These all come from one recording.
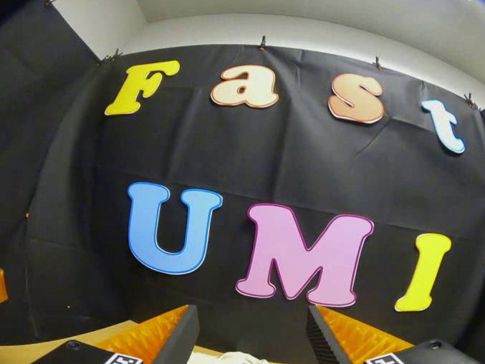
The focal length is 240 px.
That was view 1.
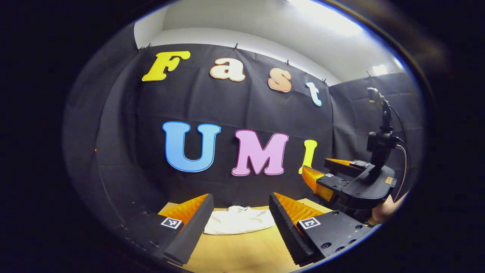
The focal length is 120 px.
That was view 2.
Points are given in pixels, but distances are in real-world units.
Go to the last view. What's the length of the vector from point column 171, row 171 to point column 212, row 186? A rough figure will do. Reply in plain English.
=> About 30 cm apart.
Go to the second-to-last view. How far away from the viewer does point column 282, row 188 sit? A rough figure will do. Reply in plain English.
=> 65 cm, roughly.
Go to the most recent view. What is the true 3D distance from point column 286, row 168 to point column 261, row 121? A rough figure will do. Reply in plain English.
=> Just about 41 cm.
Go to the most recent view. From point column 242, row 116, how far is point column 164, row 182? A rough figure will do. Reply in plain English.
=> That's roughly 74 cm.
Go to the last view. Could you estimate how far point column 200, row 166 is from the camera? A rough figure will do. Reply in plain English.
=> I'd estimate 69 cm.
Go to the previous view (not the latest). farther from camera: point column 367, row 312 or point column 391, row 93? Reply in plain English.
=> Point column 391, row 93, it's more distant.
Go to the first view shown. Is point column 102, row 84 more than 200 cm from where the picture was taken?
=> Nope
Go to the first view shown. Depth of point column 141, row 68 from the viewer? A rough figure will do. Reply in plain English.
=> About 83 cm from the camera.
